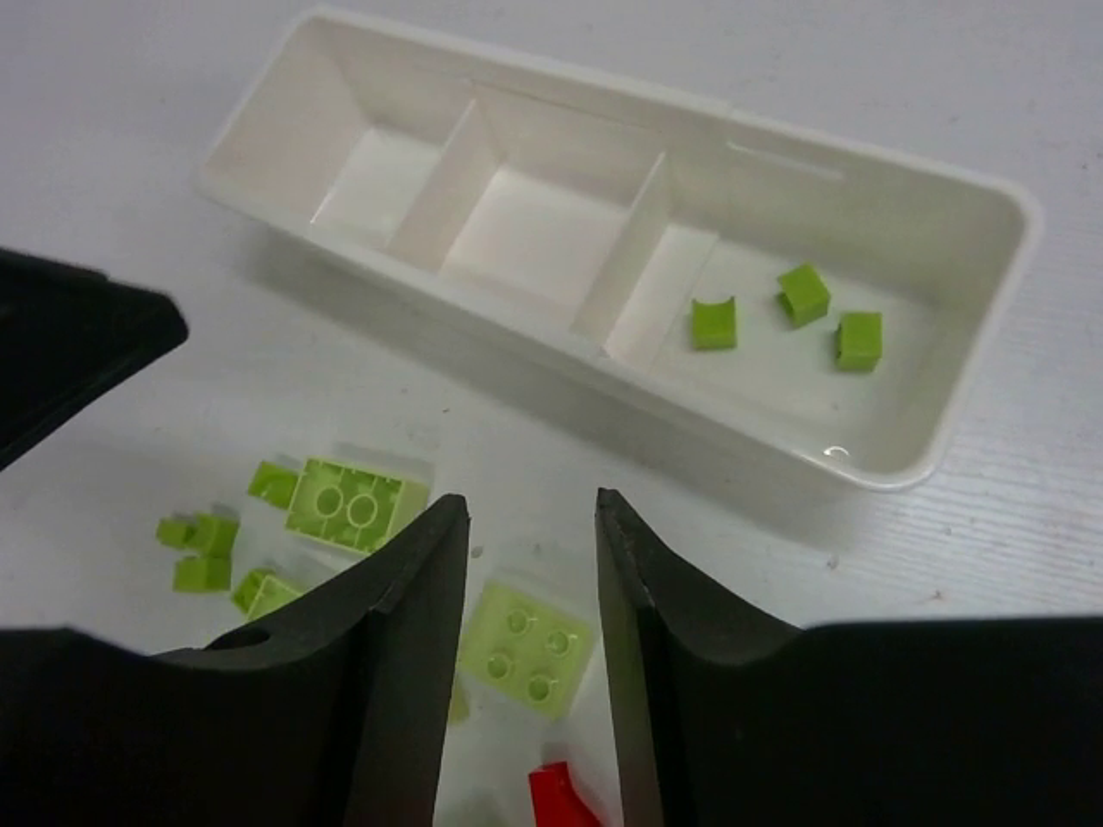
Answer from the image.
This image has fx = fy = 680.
With a horizontal ruler's zero at the left edge of the photo, which has the smaller reading, the lime green lego brick at (x=523, y=646) or the square lime brick at (x=347, y=507)?
A: the square lime brick B: the lime green lego brick
A
If the picture were rotated 90 degrees clockwise, would the lime green lego brick at (x=523, y=646) appear above or below the square lime brick at (x=347, y=507)?
A: above B: below
B
